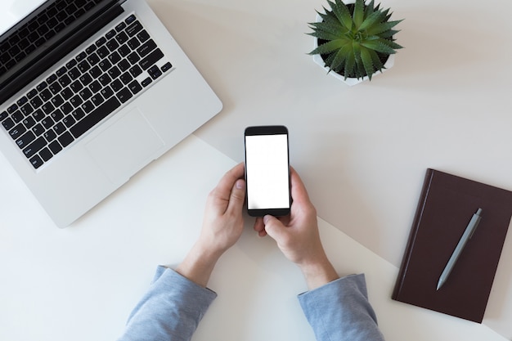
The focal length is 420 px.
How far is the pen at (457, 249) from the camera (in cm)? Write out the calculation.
Opposite edges: (481, 208), (436, 290)
Actual span parallel to the image plane ≈ 17.2 cm
Apparent span = sqrt((481 - 436)^2 + (290 - 208)^2) = 94 px
Distance from the camera = focal length * actual span / apparent span = 420 * 17.2 / 94 = 76.9 cm
